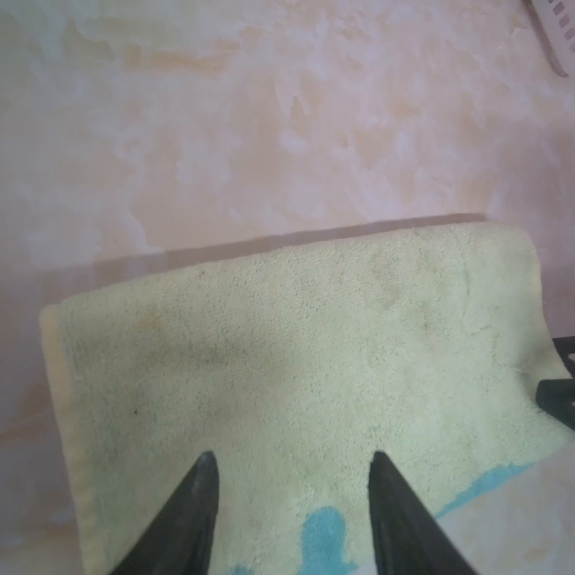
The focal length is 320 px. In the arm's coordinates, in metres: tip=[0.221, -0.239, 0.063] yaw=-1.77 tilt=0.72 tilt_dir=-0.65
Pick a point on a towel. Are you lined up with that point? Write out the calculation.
Towel: at (298, 358)
Spot straight below the gripper: (251, 436)
Error right in the picture ~ 0.022 m
Error up in the picture ~ 0.029 m
Picture right, in the arm's axes = (cos(yaw), sin(yaw)) = (cos(-1.77), sin(-1.77)) = (-0.198, -0.980)
Picture up, in the arm's axes = (-sin(yaw), cos(yaw)) = (0.980, -0.198)
Move = error right * picture right + error up * picture up = 0.022 * (-0.198, -0.980) + 0.029 * (0.980, -0.198) = (0.024, -0.027) m
Goal = tip + move = (0.221, -0.239) + (0.024, -0.027) = (0.245, -0.266) m
Length of the move = sqrt(0.024**2 + (-0.027)**2) = 0.036 m
Lined up (within 0.02 m)? 0.036 >= 0.02, so no
